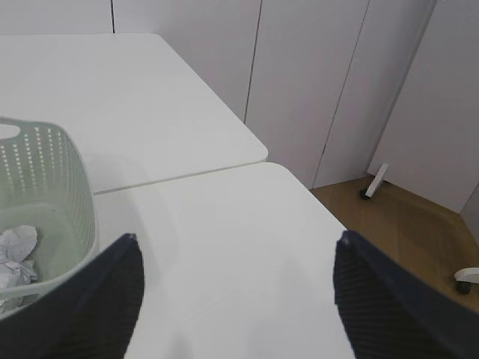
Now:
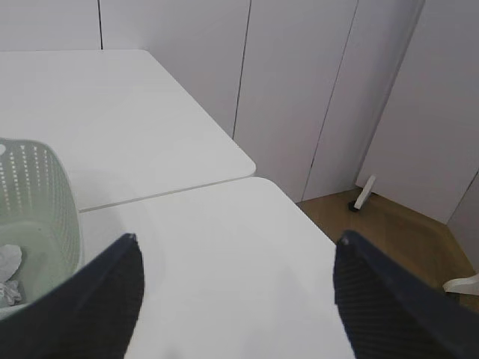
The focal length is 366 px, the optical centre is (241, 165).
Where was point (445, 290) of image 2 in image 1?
[457, 279]
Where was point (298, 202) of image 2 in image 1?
[310, 189]
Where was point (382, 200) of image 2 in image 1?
[393, 188]
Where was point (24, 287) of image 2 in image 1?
[40, 267]
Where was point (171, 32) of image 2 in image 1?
[183, 15]
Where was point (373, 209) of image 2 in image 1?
[384, 197]
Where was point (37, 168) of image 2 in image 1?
[52, 150]
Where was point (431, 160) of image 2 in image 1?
[446, 148]
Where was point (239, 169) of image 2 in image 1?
[251, 154]
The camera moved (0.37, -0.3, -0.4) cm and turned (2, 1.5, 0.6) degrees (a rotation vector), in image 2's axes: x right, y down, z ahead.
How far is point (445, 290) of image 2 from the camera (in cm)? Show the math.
Match in image 1: (457, 279)
Lens distortion: small
With the camera's turn undone = (457, 279) rotated by (-2, -1.5, -0.6) degrees = (448, 289)
Disparity in x = 448 − 445 = 3 px, too small to triangulate
Depth by eye ≈ 126.6 cm
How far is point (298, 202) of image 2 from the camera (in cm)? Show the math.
Match in image 1: (310, 189)
Lens distortion: small
With the camera's turn undone = (310, 189) rotated by (-2, -1.5, -0.6) degrees = (301, 201)
Disparity in x = 301 − 298 = 3 px, too small to triangulate
Depth by eye ≈ 165.9 cm
